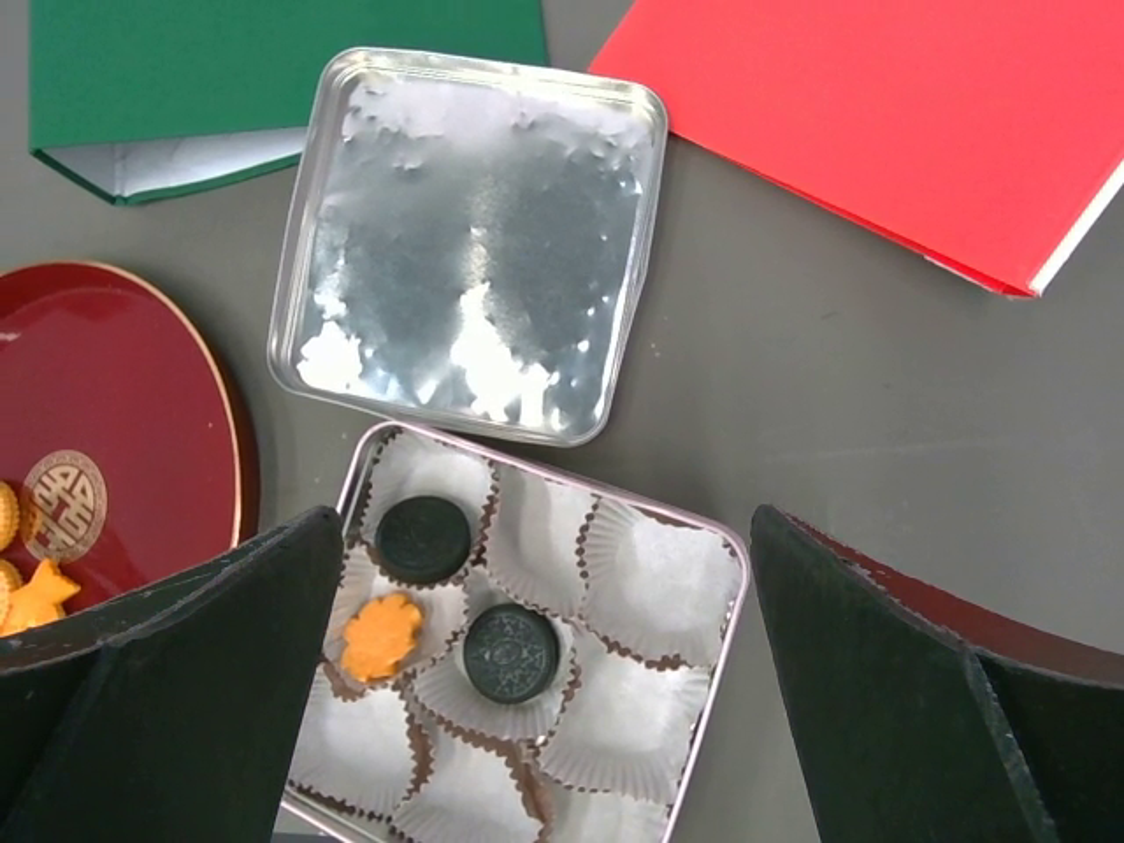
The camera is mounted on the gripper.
[request] How much is the distance from the tin lid located at 475,211 to the orange flower located at 380,636 (mm)? Digits only.
[reply] 218
[request] Estimate how far from the lens the orange flower located at 380,636 is. Use mm. Digits only.
[reply] 331
[request] Would the orange flower located at 380,636 go between two walls 100 millimeters apart? Write 1 for yes and 0 for no.
[reply] 1
